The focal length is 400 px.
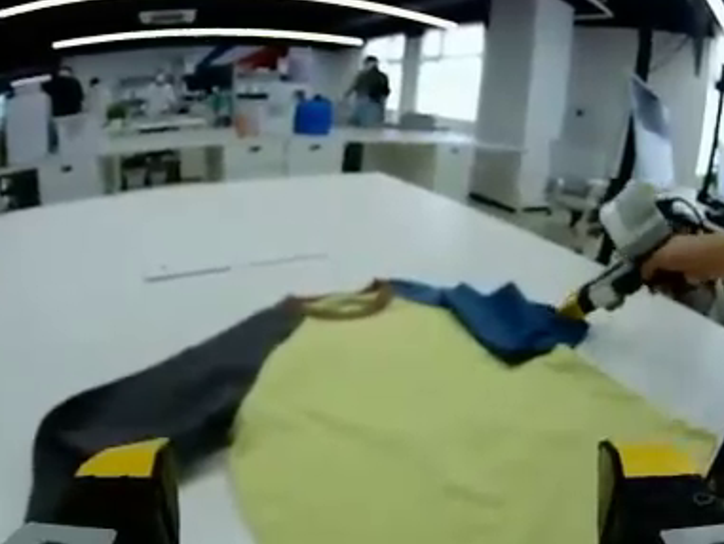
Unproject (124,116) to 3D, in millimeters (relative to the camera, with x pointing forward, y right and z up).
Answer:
(4379, -3165, 2042)

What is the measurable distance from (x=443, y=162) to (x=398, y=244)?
259.5cm

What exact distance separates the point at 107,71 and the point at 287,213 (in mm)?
5516

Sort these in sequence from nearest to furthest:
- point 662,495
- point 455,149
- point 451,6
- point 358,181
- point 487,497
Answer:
point 662,495 < point 487,497 < point 358,181 < point 455,149 < point 451,6

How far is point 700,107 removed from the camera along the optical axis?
106.02 inches

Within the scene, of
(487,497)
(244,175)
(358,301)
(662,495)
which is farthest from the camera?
(244,175)

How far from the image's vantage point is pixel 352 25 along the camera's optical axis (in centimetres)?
533.4

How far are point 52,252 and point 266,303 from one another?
490 mm

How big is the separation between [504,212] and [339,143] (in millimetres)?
2041

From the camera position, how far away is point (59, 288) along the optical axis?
47.0 cm

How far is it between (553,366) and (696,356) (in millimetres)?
239

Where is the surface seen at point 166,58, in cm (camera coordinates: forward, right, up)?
(459.2, -278.0, 298.3)

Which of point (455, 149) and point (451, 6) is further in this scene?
point (451, 6)

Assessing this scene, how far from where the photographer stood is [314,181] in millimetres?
1140

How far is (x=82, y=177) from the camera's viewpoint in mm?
1883

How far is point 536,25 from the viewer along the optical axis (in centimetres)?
320.7

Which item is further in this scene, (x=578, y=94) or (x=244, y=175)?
(x=578, y=94)

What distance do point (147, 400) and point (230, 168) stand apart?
2.23m

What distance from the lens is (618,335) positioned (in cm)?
43.3

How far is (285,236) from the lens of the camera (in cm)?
69.3

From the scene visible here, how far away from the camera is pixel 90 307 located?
42.9 centimetres

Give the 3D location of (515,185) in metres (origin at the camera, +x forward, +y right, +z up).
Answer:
(3.676, 1.494, 0.853)
